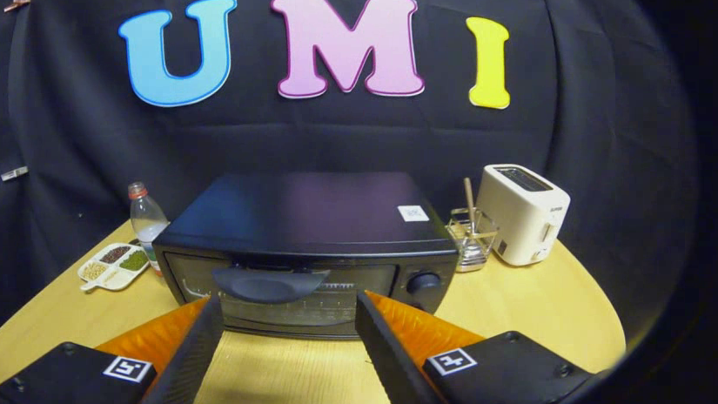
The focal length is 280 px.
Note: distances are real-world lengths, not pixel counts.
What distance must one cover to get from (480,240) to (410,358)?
51.3 centimetres

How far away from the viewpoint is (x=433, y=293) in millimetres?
283

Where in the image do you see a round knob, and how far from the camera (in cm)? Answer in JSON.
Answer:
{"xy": [422, 281], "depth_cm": 27.6}

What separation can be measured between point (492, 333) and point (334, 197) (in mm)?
341

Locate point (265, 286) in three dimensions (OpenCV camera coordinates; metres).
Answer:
(-0.086, 0.096, 0.256)

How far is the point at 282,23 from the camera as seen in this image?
56.6 cm

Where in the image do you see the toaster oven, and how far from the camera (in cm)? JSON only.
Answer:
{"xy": [305, 253], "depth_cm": 26.6}

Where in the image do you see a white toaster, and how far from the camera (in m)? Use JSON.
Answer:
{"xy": [523, 211], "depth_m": 0.469}

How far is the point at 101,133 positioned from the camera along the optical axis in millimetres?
549

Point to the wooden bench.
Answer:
[282,396]

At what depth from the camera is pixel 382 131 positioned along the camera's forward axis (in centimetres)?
74.8

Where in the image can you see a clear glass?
(473, 236)

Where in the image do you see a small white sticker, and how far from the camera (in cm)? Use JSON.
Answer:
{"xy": [412, 213], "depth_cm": 34.7}

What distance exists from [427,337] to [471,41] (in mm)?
887

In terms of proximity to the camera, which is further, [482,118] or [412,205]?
[482,118]

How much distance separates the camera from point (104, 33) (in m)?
0.426

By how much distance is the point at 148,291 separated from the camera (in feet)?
1.258

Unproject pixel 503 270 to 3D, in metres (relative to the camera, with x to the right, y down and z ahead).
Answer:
(0.287, 0.151, 0.488)

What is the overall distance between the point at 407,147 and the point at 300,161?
0.301 meters

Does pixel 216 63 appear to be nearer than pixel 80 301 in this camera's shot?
No

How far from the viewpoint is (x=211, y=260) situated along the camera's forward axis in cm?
26.3

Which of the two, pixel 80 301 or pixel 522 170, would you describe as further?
pixel 522 170

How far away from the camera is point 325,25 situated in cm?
59.2
